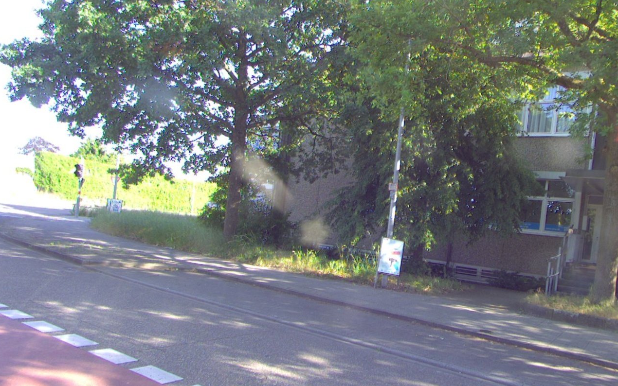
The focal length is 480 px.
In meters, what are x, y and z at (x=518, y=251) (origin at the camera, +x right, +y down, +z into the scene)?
(8.35, 2.22, 18.21)

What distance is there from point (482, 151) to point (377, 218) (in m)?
3.75

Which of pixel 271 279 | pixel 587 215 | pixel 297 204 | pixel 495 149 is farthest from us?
pixel 297 204

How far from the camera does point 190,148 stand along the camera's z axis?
20.0m

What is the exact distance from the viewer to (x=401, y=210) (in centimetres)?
1368

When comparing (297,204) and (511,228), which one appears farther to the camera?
(297,204)

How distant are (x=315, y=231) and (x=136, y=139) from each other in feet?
31.9

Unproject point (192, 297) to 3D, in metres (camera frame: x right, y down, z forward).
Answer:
(-2.16, 1.89, 9.20)

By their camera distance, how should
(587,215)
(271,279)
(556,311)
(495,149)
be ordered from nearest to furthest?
(556,311)
(271,279)
(495,149)
(587,215)

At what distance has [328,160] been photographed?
22.4 metres

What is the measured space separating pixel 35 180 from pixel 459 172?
62611mm

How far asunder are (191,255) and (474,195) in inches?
354

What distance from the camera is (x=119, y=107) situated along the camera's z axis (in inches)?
734

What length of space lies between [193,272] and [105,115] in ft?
23.7

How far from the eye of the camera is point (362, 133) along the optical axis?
1279 cm

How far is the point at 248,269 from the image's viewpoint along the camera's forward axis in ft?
42.8

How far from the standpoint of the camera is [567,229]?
56.9 feet

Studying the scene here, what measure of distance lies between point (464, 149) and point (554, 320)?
21.9ft

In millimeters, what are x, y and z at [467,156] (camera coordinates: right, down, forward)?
(5328, -1206, 15727)

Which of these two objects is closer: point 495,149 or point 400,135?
point 400,135

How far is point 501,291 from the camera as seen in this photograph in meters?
15.1

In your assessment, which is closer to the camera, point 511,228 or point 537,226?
point 511,228

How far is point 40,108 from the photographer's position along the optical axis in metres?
15.8
